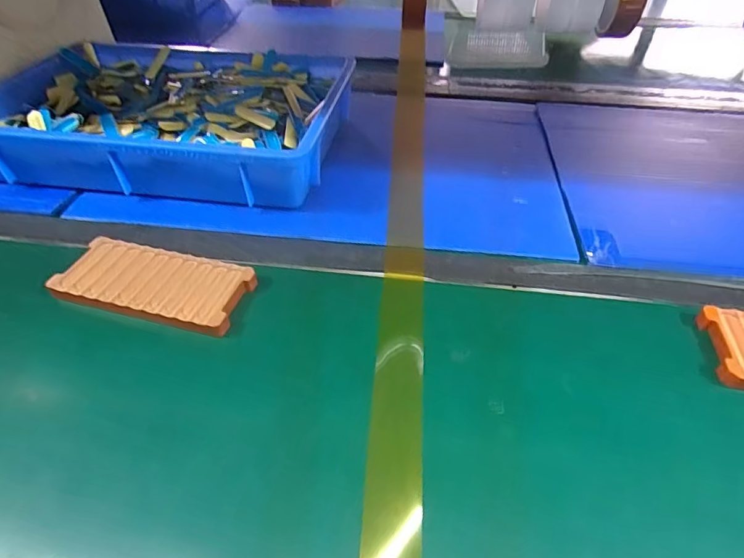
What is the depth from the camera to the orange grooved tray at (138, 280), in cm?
42.9
